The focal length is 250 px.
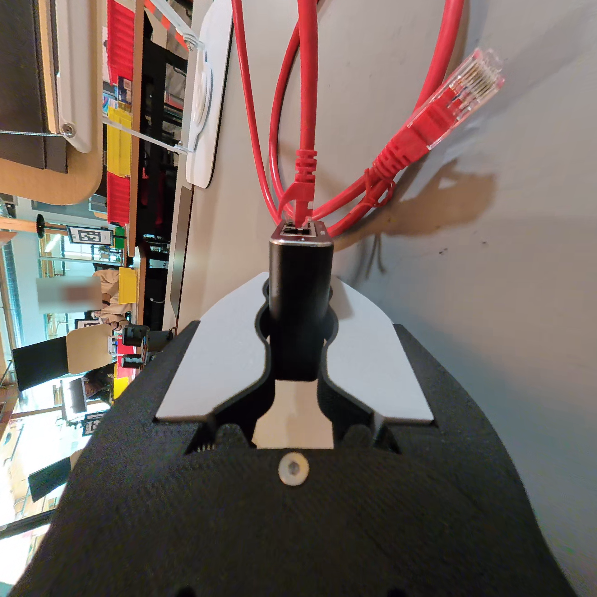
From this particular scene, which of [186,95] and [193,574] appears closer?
[193,574]

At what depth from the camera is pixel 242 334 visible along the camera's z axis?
8.9 centimetres

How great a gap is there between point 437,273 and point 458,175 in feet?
0.119

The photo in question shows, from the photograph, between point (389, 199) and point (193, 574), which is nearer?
point (193, 574)

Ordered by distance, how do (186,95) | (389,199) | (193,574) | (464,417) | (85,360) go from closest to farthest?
1. (193,574)
2. (464,417)
3. (389,199)
4. (186,95)
5. (85,360)

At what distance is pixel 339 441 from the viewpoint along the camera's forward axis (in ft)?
0.439

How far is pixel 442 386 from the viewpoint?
7.1 centimetres

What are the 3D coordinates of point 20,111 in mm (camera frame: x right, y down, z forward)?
(-262, -176, 235)

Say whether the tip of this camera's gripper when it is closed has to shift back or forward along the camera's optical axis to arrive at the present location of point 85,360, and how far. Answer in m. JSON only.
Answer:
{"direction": "forward", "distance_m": 1.524}

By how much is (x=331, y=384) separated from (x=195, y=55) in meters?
0.596

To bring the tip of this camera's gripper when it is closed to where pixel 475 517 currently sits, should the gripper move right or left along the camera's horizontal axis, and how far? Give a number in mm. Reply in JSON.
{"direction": "right", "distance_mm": 32}

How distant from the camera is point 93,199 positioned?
104.54 inches

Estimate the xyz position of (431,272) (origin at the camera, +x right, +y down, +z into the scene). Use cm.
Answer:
(5.3, -1.0, 9.9)

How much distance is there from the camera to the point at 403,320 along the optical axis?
0.356 ft

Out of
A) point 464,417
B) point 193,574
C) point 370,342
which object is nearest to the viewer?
point 193,574

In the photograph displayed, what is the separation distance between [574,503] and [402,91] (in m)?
0.156

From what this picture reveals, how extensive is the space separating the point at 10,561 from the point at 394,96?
23.946 feet

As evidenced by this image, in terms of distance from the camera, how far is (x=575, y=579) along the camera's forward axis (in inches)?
2.62

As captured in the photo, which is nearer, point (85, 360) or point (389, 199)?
point (389, 199)

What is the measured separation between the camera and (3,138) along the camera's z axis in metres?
0.242

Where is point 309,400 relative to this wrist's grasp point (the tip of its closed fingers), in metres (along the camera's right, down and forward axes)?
(0.009, 0.074, 0.015)

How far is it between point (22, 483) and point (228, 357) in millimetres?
8044

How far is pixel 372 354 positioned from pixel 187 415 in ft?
0.184

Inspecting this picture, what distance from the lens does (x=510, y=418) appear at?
79mm

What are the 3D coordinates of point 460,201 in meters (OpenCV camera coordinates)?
(0.059, -0.035, 0.091)

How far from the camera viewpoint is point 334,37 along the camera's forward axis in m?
0.147

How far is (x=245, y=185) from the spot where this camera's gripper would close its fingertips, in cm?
15.4
